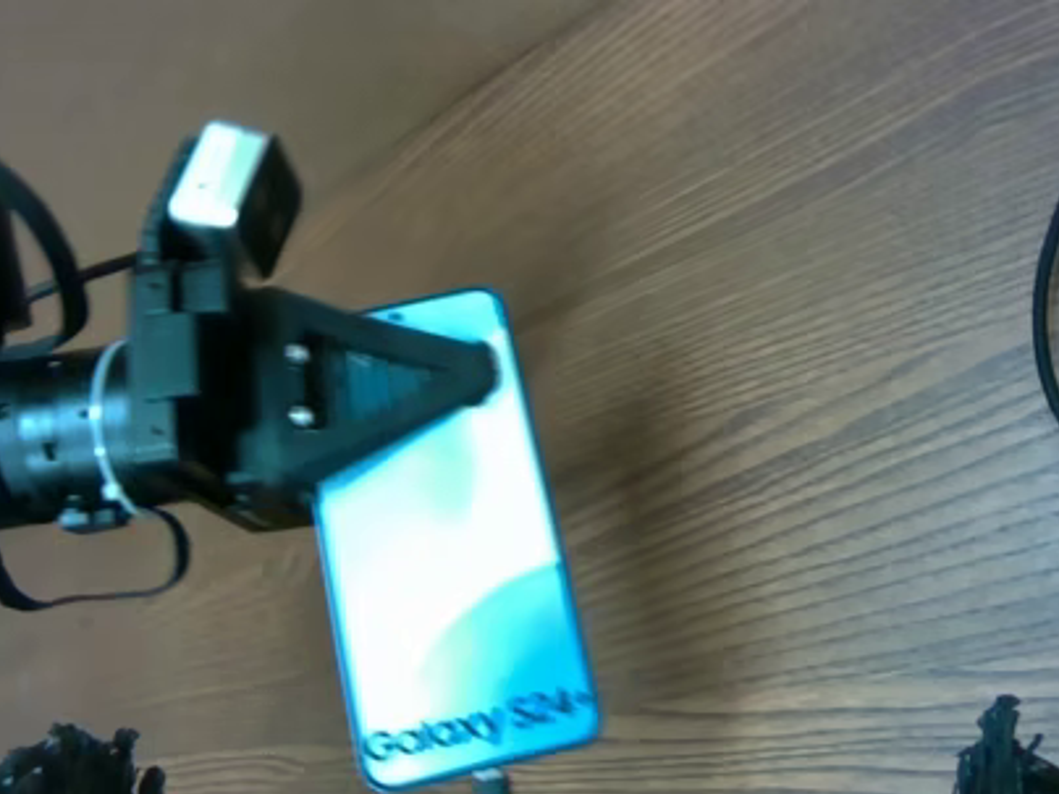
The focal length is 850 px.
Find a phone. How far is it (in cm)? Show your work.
Pixel: (460, 643)
Edges: (322, 565), (552, 513)
Apparent size = √((552 − 322)² + (565 − 513)²) = 236 px
Actual size ≈ 7.3 cm
Depth = focal length × actual size ÷ apparent size = 850 × 7.3 ÷ 236 = 26.3 cm
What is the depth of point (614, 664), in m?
0.401
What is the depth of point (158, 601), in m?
0.671
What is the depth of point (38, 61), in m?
0.480
